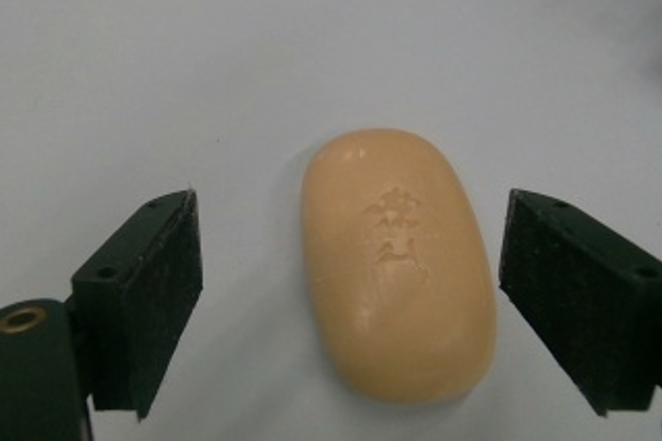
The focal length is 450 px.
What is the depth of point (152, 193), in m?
0.169
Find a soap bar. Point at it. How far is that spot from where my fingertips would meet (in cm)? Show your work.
Where the fingertips would meet: at (342, 222), depth ≈ 11.4 cm
Soap bar: at (400, 284), depth ≈ 12.9 cm
Forward = object depth − fingertip depth = 12.9 − 11.4 = 1.5 cm
Right of the fingertips ≈ 1.8 cm
Down from the fingertips ≈ 1.9 cm
Distance = √(forward² + right² + down²) = √(1.5² + 1.8² + 1.9²) = 3.0 cm
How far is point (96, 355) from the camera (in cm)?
6.7
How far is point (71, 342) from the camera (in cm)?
6.0
